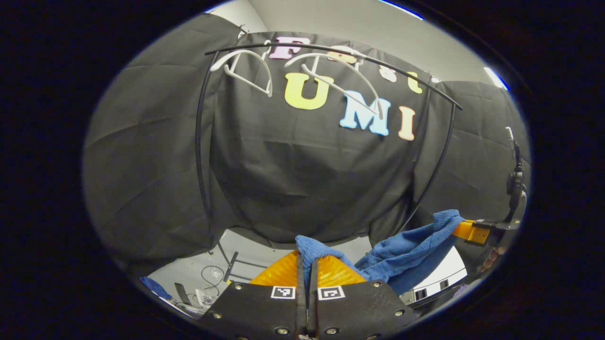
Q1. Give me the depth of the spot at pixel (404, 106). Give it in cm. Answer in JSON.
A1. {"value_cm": 45.1}

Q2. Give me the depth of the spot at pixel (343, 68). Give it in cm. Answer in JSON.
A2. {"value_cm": 38.8}

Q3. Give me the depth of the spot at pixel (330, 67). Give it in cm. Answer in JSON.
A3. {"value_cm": 38.7}

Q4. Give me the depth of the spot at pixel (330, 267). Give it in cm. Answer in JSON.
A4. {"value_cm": 9.7}

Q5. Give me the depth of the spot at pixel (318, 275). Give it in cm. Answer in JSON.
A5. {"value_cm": 8.6}

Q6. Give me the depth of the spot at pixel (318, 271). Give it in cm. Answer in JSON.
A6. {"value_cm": 9.1}

